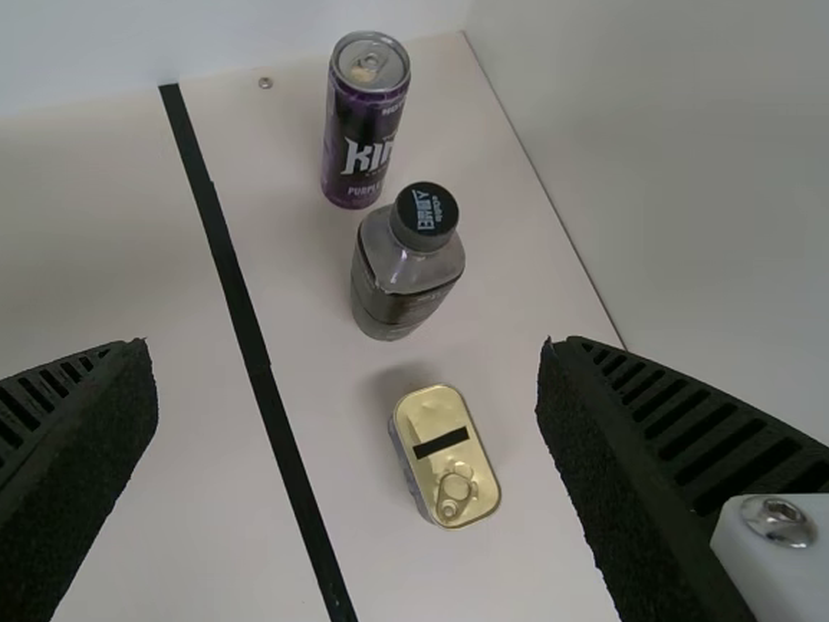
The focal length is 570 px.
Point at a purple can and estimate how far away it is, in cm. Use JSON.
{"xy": [368, 66], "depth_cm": 38.4}
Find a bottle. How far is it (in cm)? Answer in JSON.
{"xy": [410, 260], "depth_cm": 35.4}
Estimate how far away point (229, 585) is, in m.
0.398
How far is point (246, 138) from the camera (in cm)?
52.6
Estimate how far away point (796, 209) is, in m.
0.330
